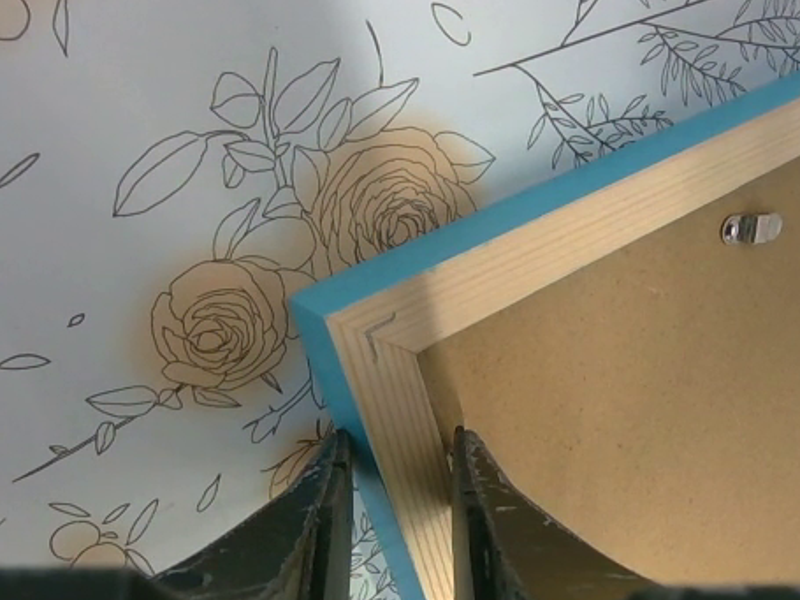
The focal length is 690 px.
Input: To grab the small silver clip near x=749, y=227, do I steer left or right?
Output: right
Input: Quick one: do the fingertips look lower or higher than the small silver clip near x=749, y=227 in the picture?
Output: lower
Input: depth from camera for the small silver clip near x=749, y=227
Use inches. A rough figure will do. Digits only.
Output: 7
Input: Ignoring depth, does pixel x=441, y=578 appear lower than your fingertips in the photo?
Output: yes
